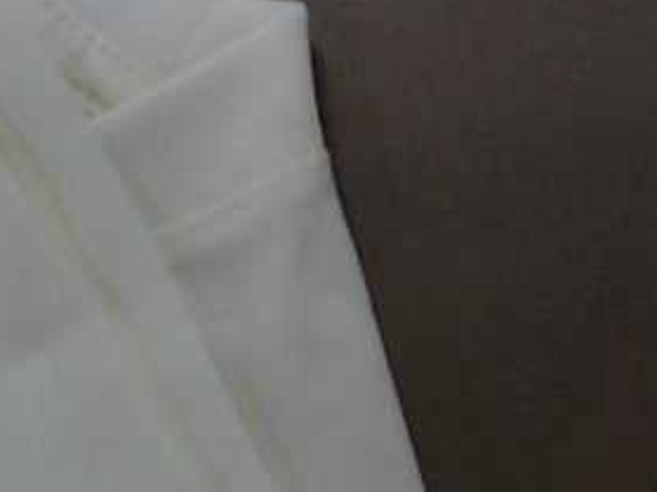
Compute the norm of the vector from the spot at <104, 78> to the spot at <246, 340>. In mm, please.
46 millimeters

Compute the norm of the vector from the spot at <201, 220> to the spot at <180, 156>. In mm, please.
10 millimeters

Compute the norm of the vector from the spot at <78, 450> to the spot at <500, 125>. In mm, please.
78 millimeters

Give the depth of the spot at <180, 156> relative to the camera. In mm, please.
163 millimeters

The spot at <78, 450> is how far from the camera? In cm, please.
16.0 centimeters

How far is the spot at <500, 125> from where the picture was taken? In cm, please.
15.8 centimeters

